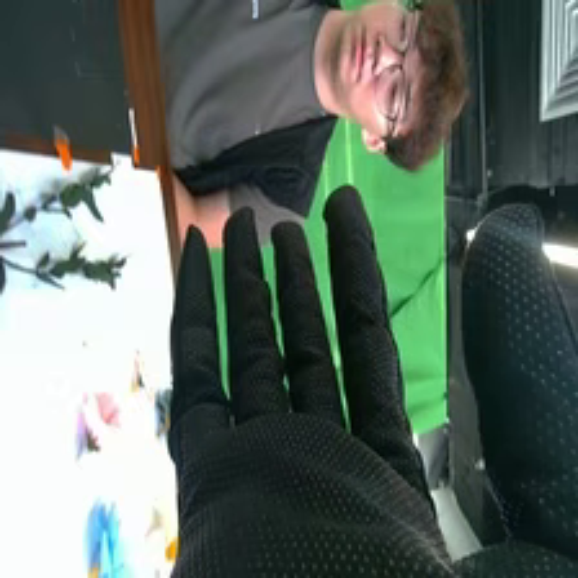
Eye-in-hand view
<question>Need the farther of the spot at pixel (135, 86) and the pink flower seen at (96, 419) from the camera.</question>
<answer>The spot at pixel (135, 86).</answer>
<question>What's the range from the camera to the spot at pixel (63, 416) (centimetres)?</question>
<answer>~20.9 centimetres.</answer>
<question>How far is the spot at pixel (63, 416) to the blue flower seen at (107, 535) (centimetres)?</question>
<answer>~6.3 centimetres.</answer>
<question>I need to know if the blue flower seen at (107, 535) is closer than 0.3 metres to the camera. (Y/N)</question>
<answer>Y.</answer>
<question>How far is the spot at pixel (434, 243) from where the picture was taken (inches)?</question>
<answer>~56.5 inches.</answer>
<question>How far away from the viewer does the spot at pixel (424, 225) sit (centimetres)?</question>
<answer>~142.4 centimetres.</answer>
